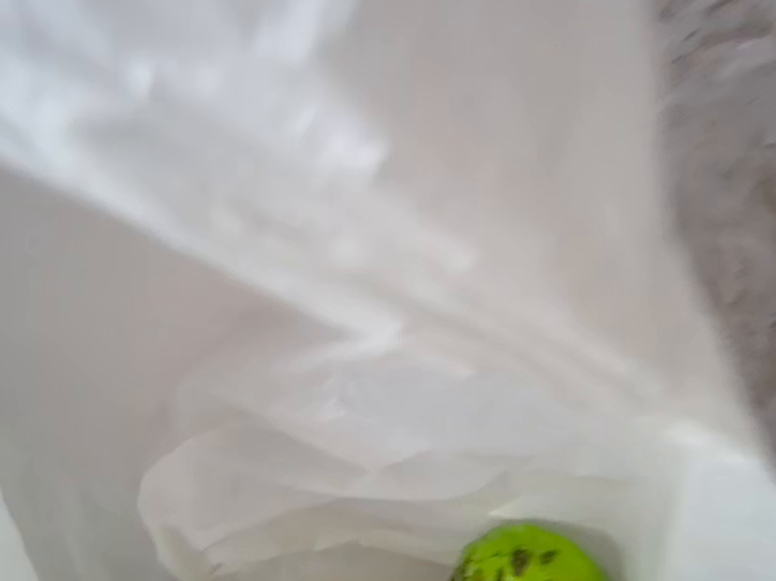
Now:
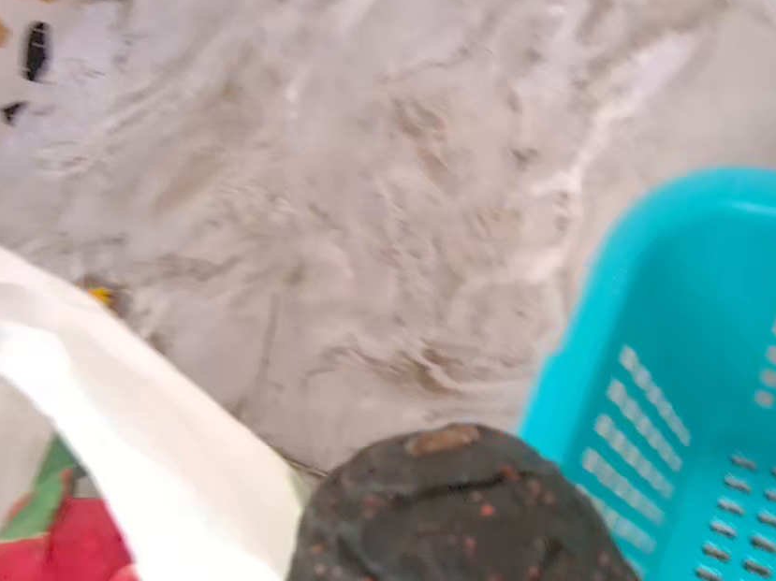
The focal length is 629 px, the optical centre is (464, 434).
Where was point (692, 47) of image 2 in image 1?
out of view
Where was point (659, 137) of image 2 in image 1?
out of view
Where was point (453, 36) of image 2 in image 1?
out of view
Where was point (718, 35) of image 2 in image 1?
out of view
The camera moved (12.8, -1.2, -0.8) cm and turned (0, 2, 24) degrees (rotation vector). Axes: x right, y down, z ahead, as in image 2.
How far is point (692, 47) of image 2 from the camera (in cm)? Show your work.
In image 1: out of view, so can't triangulate
Depth by eye ~ 31.2 cm
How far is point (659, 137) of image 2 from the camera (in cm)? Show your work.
In image 1: out of view, so can't triangulate
Depth by eye ~ 30.5 cm
